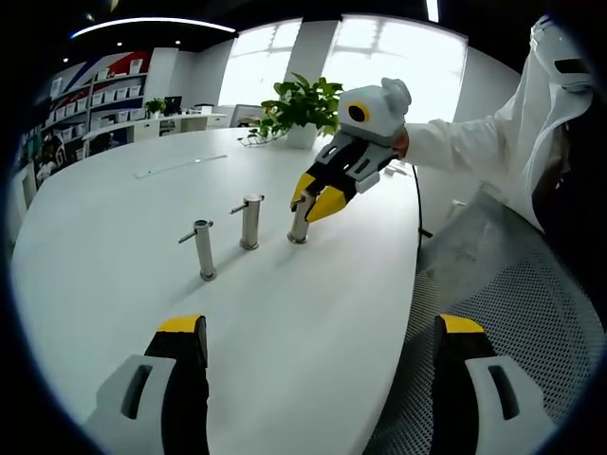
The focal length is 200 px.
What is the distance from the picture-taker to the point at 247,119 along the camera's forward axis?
1.737m

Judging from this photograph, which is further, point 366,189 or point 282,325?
point 366,189

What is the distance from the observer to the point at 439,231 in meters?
0.316

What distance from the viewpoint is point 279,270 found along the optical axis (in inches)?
8.77

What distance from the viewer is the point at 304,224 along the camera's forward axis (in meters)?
0.255

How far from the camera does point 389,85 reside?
17.8 centimetres

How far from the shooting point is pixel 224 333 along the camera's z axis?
14.2 centimetres

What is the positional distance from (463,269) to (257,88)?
3769 millimetres

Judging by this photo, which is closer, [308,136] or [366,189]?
[366,189]

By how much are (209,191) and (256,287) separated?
0.243m

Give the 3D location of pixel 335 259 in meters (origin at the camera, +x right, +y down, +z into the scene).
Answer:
(0.025, 0.037, 0.265)

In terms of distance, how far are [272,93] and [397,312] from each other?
3476 mm

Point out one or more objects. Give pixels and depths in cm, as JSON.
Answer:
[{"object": "potted plant", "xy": [299, 108], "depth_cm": 75.3}, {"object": "pins", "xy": [204, 248], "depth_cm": 16.3}]

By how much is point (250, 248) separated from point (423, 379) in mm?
243

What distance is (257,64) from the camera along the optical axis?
100.39 inches

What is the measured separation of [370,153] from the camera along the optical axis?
230 mm

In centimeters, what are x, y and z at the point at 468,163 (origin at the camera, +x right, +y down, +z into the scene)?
(23.9, -10.7, 23.8)

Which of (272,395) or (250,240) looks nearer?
(272,395)
